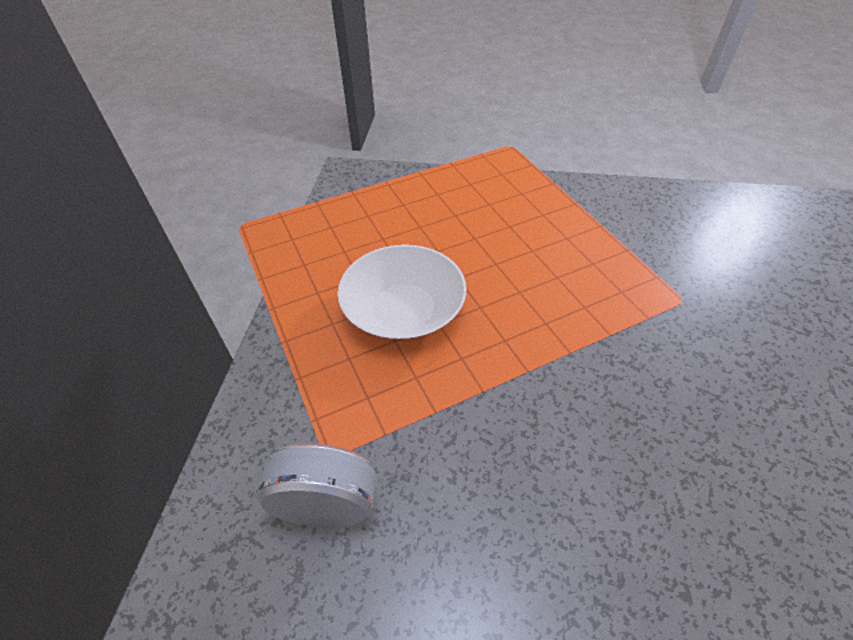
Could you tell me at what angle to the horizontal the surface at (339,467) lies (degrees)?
30 deg.

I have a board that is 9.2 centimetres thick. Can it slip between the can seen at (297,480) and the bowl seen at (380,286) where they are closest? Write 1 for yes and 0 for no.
1

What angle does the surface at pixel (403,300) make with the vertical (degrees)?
90 deg.

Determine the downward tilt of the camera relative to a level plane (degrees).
50 deg.

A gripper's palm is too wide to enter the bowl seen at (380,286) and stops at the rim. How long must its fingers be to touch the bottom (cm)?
3.0 centimetres.

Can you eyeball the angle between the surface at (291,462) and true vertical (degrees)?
73 deg.

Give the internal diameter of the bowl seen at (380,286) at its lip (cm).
12.9 centimetres.

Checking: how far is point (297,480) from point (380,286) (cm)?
26.8 centimetres.

